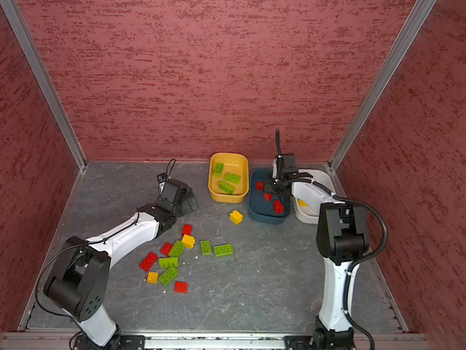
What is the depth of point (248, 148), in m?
1.208
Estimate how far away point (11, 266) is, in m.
0.796
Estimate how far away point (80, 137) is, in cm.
116.9
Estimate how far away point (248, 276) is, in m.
0.899
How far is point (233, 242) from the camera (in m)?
0.983
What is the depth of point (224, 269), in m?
0.913
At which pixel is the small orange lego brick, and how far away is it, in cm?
(152, 277), 88.3 cm
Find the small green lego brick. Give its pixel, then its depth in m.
(206, 247), 0.947 m
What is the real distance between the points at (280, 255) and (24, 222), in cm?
88.1
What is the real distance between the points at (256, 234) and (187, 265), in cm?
28.9
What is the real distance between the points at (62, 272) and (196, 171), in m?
0.811
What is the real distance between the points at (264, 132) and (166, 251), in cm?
64.4
